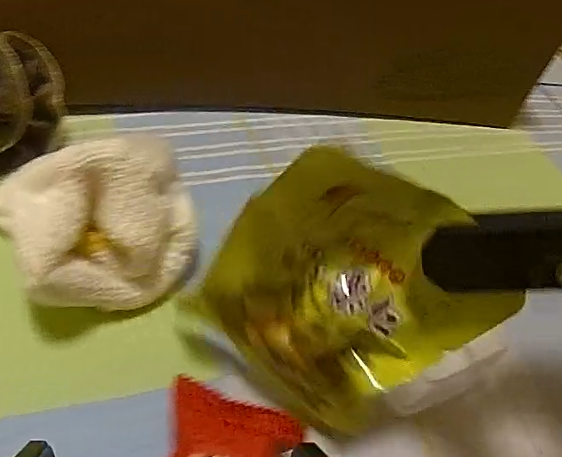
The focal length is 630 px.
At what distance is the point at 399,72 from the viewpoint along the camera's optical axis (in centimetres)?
35.4

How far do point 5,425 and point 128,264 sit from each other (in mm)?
70

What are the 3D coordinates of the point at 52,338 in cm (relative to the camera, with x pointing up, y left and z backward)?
(-4.0, 8.3, -21.8)

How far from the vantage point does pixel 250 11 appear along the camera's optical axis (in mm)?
292

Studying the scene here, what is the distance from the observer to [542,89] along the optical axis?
0.501 metres

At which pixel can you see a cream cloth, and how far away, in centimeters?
(104, 242), 21.1 centimeters

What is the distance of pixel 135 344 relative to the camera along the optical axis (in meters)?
0.228

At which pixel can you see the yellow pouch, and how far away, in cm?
(326, 290), 18.5 cm

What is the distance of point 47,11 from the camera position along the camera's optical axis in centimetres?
25.4

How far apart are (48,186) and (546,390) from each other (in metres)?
0.240

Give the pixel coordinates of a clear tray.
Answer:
[453, 377]

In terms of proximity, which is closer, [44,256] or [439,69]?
[44,256]

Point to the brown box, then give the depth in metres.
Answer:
(261, 6), 0.291 metres

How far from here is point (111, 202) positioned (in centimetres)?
20.7

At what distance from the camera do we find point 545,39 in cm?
36.5

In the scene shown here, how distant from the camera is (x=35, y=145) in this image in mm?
260

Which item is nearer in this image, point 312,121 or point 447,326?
point 447,326

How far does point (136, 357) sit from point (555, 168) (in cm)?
32.8

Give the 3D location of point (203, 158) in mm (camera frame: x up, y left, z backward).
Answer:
(34, 38, -308)

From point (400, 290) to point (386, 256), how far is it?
0.010 m

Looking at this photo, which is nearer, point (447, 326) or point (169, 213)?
point (447, 326)
